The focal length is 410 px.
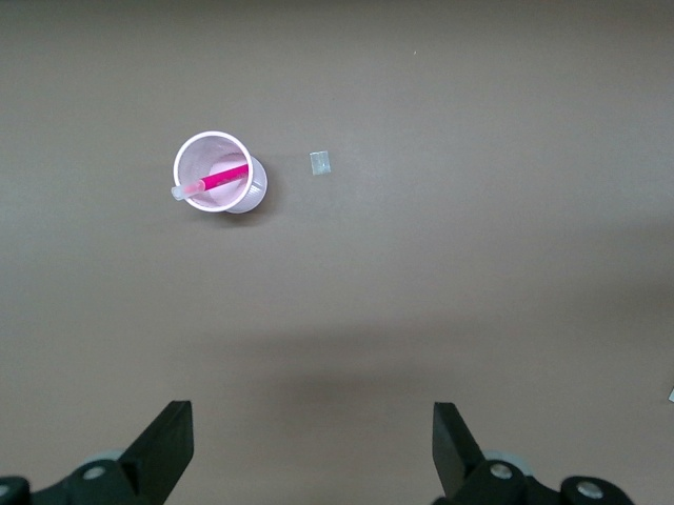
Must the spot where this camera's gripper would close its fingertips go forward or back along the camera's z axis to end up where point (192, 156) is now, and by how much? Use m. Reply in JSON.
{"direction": "forward", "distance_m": 0.305}

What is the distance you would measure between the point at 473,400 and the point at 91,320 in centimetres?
53.6

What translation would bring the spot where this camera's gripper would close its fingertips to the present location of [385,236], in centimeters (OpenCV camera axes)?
(7.1, -9.0, 38.0)

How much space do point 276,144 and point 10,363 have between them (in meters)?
0.477

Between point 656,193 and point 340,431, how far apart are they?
53.1 cm

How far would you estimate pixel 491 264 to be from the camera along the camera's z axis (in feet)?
1.786

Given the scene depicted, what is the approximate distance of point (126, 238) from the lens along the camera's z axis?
0.549 meters

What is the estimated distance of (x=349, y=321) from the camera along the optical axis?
0.553 meters

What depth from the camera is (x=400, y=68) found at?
52.9cm

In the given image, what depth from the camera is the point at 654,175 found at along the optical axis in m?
0.531

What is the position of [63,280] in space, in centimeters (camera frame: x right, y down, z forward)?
(-37.8, 3.2, 55.3)

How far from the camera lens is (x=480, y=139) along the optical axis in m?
0.533

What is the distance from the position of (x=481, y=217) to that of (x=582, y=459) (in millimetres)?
363

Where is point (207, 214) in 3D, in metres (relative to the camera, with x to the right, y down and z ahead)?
(-0.178, -0.058, 0.548)

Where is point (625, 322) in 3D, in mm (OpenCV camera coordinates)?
(385, 88, 546)

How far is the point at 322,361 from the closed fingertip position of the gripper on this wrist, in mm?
406

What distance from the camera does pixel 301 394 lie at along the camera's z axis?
22.17 inches

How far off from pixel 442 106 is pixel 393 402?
1.322 feet

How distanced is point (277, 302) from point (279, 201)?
136mm

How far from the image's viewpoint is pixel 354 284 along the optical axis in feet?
1.800

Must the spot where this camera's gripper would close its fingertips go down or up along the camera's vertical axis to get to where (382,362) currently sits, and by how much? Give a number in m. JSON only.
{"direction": "down", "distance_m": 0.083}

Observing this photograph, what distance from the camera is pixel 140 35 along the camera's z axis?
1.750 ft
